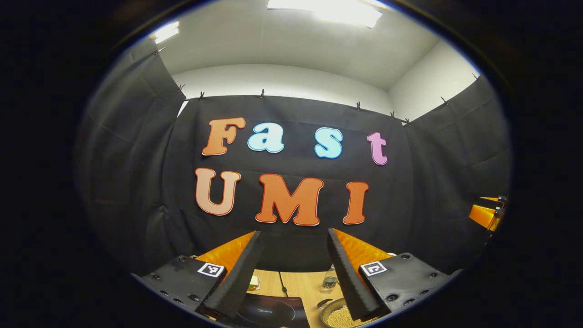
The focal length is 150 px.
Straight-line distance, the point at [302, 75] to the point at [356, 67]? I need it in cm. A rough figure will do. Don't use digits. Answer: one hundred eleven centimetres
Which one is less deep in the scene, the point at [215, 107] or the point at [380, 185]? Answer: the point at [380, 185]
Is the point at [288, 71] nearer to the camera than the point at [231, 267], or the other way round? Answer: the point at [231, 267]
